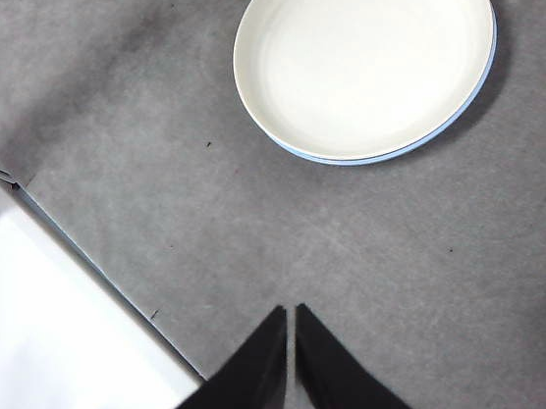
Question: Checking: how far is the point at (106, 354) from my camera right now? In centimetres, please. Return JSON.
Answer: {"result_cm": 37.9}

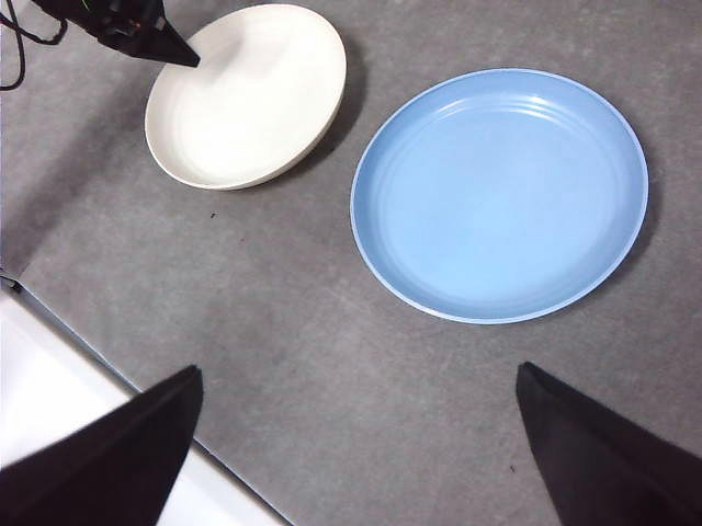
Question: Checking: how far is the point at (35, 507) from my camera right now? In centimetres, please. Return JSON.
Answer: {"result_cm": 6.8}

